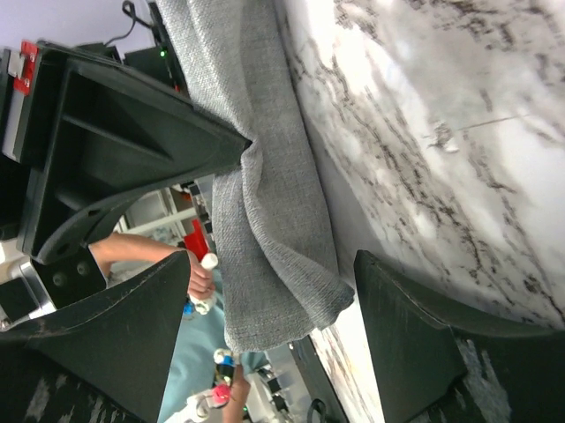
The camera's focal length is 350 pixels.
Measured at the fingertips, my distance to the cloth at (285, 291) is 0.019 m.
